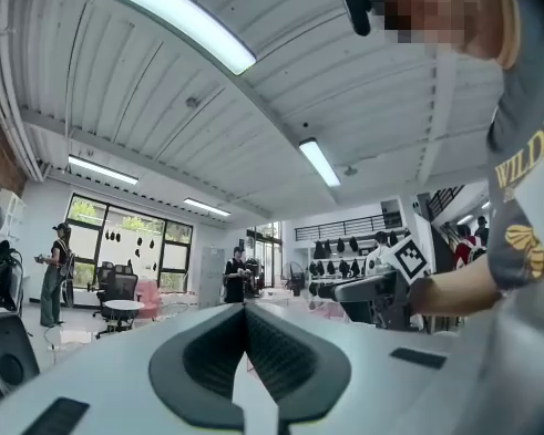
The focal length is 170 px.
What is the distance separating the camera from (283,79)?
1362 mm

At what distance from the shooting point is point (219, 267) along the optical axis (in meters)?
4.752

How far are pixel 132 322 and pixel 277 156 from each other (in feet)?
11.893

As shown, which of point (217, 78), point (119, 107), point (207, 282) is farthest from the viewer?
point (207, 282)

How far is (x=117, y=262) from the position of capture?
297.4 centimetres

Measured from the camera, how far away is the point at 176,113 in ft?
5.159

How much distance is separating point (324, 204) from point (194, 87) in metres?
3.680

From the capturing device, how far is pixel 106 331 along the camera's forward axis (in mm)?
1416

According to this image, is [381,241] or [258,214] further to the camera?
[258,214]

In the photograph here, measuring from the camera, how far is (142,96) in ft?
4.103

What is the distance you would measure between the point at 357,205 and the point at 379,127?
213.2cm

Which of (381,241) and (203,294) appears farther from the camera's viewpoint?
(203,294)

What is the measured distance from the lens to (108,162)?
2.082 metres

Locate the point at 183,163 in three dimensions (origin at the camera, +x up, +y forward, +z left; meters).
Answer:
(0.928, 2.473, 1.446)

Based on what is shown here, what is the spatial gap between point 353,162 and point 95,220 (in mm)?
5559

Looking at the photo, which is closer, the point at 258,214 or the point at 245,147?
the point at 245,147

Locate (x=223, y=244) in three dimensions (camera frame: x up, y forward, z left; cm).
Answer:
(-88.4, 532.4, 160.6)

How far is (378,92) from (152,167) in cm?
323.0

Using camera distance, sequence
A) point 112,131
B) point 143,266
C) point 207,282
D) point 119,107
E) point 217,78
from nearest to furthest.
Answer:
point 217,78
point 119,107
point 112,131
point 143,266
point 207,282

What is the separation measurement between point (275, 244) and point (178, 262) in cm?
323.3

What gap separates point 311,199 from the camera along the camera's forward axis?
13.334 ft

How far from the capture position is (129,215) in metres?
3.418

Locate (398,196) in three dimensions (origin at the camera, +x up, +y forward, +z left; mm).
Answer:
(470, 3281, -2744)
